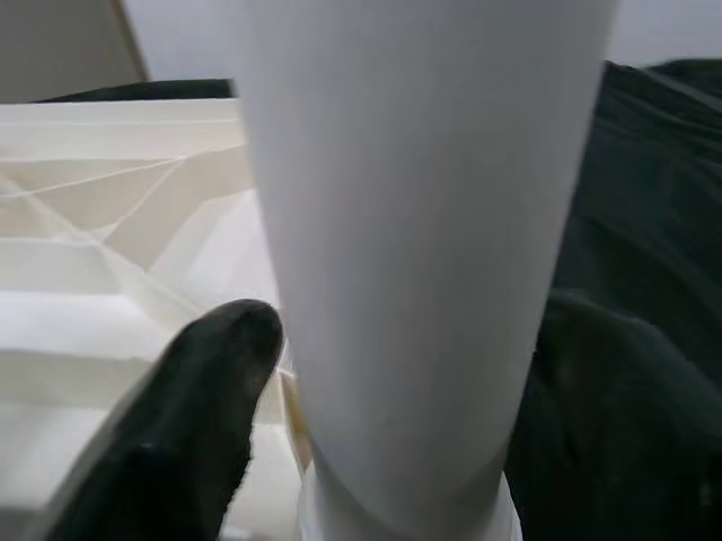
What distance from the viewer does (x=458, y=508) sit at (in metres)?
0.074

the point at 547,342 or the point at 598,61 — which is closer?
the point at 598,61

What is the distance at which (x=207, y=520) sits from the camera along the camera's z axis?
0.204ft

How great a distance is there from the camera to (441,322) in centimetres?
5.5

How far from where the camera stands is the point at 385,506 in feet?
0.239

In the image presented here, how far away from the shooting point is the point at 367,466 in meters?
0.069

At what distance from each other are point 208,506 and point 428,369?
0.118 ft

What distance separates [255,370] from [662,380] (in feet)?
0.203

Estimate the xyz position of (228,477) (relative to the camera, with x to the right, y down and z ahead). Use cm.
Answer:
(-1.9, 3.1, 6.6)

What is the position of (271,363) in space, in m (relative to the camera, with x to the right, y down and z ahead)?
(-0.017, 0.019, 0.088)

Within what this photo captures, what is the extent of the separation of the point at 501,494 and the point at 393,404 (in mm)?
38

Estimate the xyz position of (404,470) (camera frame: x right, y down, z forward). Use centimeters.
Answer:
(0.6, 3.0, 6.7)

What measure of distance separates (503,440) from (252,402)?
0.041m

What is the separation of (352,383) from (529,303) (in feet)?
0.084

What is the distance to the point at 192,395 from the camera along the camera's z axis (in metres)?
0.064

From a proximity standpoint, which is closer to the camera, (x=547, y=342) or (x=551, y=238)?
(x=551, y=238)

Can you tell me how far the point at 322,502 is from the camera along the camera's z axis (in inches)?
3.35

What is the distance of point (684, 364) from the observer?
0.065 meters

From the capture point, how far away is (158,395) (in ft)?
0.207
